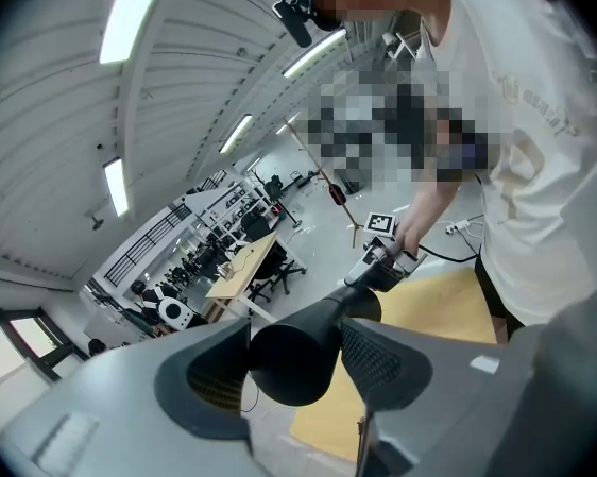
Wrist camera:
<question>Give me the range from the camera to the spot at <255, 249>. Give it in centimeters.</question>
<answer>211.1 cm</answer>
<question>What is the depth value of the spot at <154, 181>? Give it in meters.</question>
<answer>2.473 m</answer>
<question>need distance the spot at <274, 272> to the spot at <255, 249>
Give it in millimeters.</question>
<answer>411 mm</answer>
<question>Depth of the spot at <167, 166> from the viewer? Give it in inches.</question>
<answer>96.7 in</answer>
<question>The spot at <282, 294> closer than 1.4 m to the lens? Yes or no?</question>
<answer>no</answer>
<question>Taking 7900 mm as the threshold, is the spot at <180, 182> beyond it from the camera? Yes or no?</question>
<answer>no</answer>
